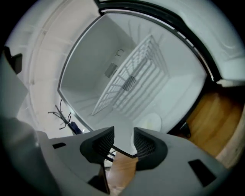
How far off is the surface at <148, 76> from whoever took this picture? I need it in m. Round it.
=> 0.30 m, roughly.
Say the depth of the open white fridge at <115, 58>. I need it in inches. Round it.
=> The camera is 13 in from the open white fridge at <115, 58>.
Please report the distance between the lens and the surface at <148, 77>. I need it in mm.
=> Close to 305 mm.
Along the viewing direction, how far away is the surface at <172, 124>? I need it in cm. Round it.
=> It's about 12 cm away.
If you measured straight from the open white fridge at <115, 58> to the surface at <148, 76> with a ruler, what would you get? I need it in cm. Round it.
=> roughly 23 cm
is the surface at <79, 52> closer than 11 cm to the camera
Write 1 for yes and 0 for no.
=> 0
